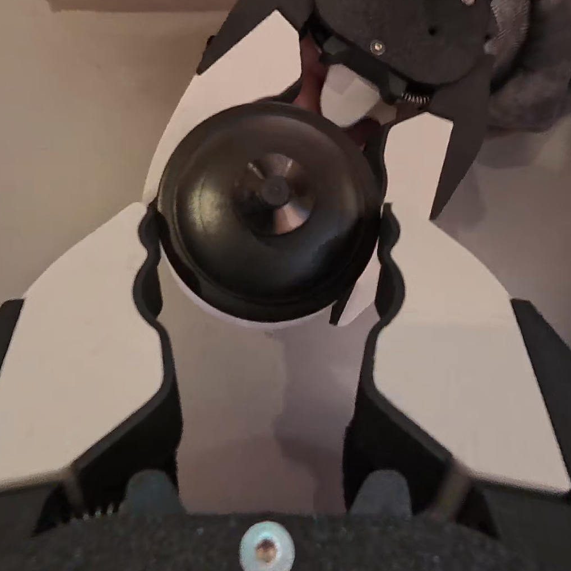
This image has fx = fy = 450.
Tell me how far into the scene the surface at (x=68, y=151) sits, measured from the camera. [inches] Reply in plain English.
The surface at (x=68, y=151) appears at a camera distance of 12.7 inches.
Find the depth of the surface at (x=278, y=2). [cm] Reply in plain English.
The distance between the lens and the surface at (x=278, y=2) is 16.6 centimetres.
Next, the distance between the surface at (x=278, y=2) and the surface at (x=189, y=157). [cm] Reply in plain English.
A string stretched from the surface at (x=278, y=2) to the surface at (x=189, y=157) would measure 9.0 centimetres.
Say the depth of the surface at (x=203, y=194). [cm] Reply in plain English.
Measured from the camera, the surface at (x=203, y=194) is 12.0 centimetres away.
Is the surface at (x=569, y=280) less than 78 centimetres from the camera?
Yes
